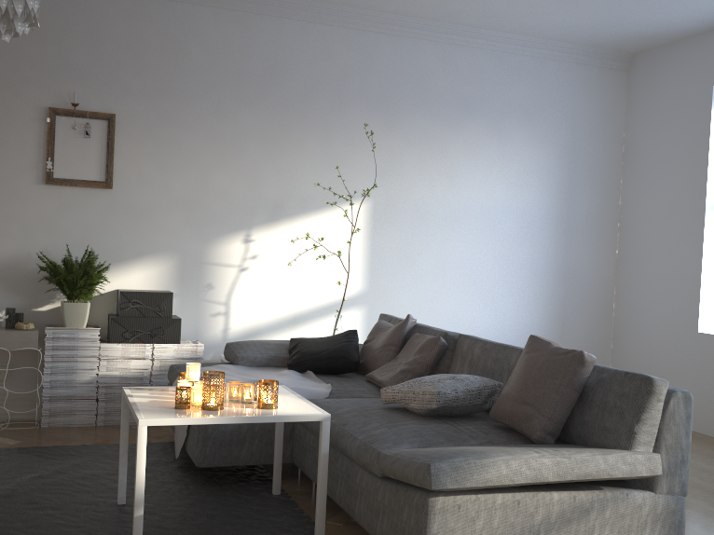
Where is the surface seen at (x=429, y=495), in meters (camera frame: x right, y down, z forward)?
(0.23, 0.72, 2.62)

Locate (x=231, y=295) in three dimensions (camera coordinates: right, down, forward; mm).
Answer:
(-834, 189, 5512)

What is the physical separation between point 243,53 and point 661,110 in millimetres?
3113

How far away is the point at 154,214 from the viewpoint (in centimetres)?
532

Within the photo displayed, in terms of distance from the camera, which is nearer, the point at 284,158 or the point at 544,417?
the point at 544,417

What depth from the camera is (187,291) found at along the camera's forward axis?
17.7 feet

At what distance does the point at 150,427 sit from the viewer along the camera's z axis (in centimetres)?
503

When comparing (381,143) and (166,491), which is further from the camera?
(381,143)

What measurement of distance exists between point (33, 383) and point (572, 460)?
11.8ft

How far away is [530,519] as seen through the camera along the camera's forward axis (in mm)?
2746

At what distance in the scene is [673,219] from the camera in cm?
600

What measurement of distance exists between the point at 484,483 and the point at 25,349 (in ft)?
11.4

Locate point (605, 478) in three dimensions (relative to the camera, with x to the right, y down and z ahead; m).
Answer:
(0.84, 0.72, 2.79)

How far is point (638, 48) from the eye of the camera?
247 inches

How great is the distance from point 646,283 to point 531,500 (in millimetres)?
3905

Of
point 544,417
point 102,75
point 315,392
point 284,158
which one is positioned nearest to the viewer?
point 544,417

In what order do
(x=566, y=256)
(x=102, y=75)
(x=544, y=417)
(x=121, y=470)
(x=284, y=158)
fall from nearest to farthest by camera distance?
1. (x=544, y=417)
2. (x=121, y=470)
3. (x=102, y=75)
4. (x=284, y=158)
5. (x=566, y=256)

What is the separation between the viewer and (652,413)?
2908 mm

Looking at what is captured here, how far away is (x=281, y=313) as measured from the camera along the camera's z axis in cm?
564

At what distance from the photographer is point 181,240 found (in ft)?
17.7

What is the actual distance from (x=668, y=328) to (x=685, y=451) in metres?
3.23

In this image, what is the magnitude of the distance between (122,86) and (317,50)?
4.34 feet

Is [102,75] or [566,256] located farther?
[566,256]
